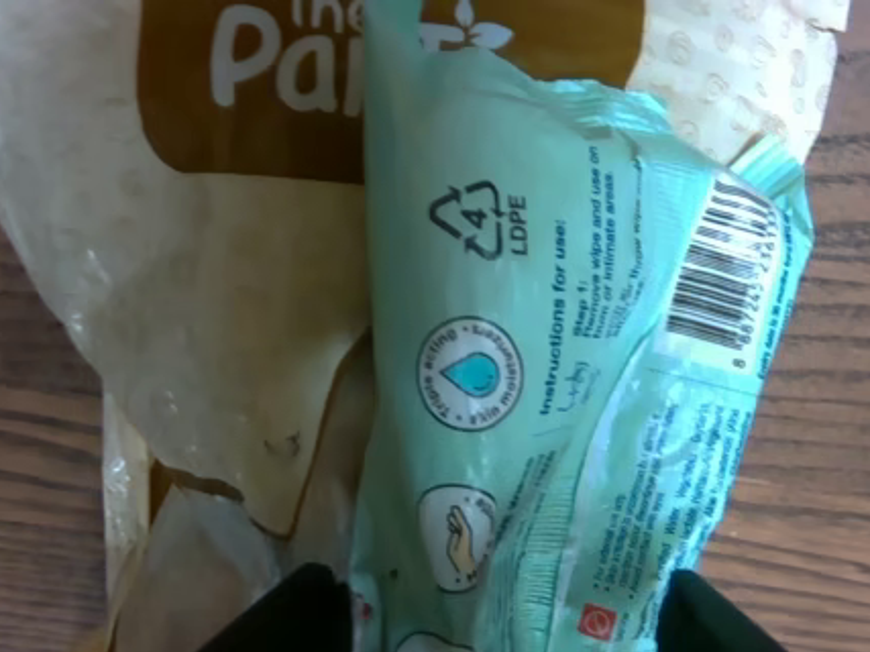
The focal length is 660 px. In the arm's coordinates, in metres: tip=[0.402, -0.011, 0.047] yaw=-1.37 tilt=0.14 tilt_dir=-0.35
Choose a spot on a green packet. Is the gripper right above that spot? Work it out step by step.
Green packet: pixel (587, 261)
Where the gripper would land: (476, 439)
Offset right in the picture ≈ 0.013 m
Offset up in the picture ≈ 0.048 m
Picture right, in the arm's axes = (cos(yaw), sin(yaw)) = (cos(-1.37), sin(-1.37)) = (0.199, -0.980)
Picture up, in the arm's axes = (-sin(yaw), cos(yaw)) = (0.980, 0.199)
Move = offset right × picture right + offset up × picture up = 0.013 × (0.199, -0.980) + 0.048 × (0.980, 0.199) = (0.050, -0.003) m
Goal = tip + move = (0.402, -0.011) + (0.050, -0.003) = (0.452, -0.014) m
Length of the move = √(0.050² + (-0.003)²) = 0.050 m
Lined up (within 0.02 m)? 0.050 ≥ 0.02, so no
